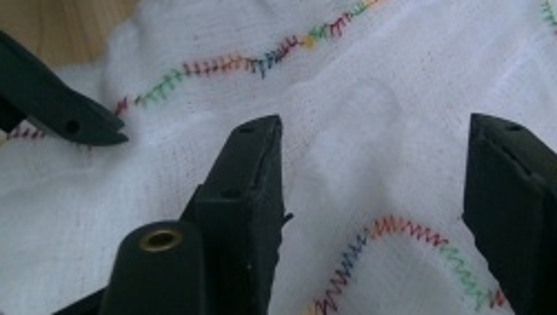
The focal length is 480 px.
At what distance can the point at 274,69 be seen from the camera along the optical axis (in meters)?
0.144

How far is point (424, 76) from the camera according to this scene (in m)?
0.150

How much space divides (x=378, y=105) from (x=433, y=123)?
0.060 ft

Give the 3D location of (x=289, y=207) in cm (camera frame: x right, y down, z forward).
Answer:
(0.3, 1.1, 11.2)

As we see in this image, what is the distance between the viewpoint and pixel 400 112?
0.462 feet

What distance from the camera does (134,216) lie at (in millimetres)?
101

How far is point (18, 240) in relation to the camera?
0.406 feet

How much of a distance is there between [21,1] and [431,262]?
155 millimetres

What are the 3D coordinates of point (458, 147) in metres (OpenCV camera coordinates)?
(0.050, -0.003, 0.130)

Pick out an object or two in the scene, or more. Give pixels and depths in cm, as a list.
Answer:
- cloth [440,61]: 15.3 cm

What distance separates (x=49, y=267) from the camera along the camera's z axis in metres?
0.100

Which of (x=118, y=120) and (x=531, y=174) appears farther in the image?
(x=118, y=120)

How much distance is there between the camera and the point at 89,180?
0.129 metres

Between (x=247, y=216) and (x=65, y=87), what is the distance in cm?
6.9

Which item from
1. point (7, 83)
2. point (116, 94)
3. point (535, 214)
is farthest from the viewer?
point (116, 94)

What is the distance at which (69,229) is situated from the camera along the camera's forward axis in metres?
0.114

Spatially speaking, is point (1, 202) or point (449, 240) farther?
point (1, 202)
